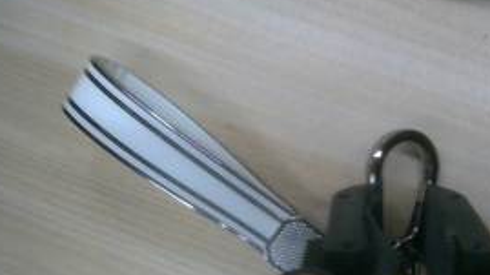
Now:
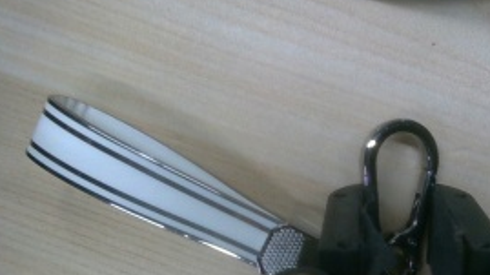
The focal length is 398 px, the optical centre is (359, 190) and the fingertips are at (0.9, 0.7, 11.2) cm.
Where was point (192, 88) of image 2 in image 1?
[241, 78]
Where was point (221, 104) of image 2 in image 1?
[269, 95]
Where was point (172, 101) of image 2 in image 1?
[220, 90]
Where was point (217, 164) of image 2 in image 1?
[247, 151]
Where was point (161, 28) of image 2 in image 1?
[212, 19]
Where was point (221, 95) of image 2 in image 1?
[270, 86]
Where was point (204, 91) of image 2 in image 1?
[253, 82]
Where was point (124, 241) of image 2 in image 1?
[171, 229]
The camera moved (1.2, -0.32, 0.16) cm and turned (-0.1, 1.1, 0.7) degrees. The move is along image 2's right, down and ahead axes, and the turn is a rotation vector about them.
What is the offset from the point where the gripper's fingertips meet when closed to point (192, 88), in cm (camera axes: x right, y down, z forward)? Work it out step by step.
Same point in image 1: (241, 78)
Lens distortion: small
Without the rotation = (241, 78) rotated by (0.1, -1.1, -0.7) degrees = (231, 78)
Shift in x = 231 - 192 = 39 px
Pixels from centre = 231 - 359 = -128 px
Depth = (focal length × move right - pixels from centre × move ahead) / shift = (398 × 1.2 - (-128) × 0.16) / 39 = (477.6 - (-20.48)) / 39 = 498.08 / 39 = 12.8 cm
Right of the camera = (x - centre x) × depth / focal length = (192 - 359) × 12.8 / 398 = -5.4 cm
Down from the camera = (y - centre y) × depth / focal length = (88 - 190) × 12.8 / 398 = -3.3 cm
Offset = (right, down, depth) - fingertips = (-5.4, -3.3, 12.8) - (0.9, 0.7, 11.2) = (-6.3, -4.0, 1.6) cm
Would the fingertips close on that exact spot? no
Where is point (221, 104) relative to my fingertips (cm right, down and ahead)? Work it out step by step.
Same point in image 1: (269, 95)
Lens distortion: small
Without the rotation = (269, 95) rotated by (0.1, -1.1, -0.7) degrees = (260, 95)
Shift in x = 260 - 221 = 39 px
Pixels from centre = 260 - 359 = -99 px
Depth = (focal length × move right - pixels from centre × move ahead) / shift = (398 × 1.2 - (-99) × 0.16) / 39 = (477.6 - (-15.84)) / 39 = 493.44 / 39 = 12.7 cm
Right of the camera = (x - centre x) × depth / focal length = (221 - 359) × 12.7 / 398 = -4.4 cm
Down from the camera = (y - centre y) × depth / focal length = (104 - 190) × 12.7 / 398 = -2.7 cm
Offset = (right, down, depth) - fingertips = (-4.4, -2.7, 12.7) - (0.9, 0.7, 11.2) = (-5.3, -3.4, 1.5) cm
Would the fingertips close on that exact spot? no
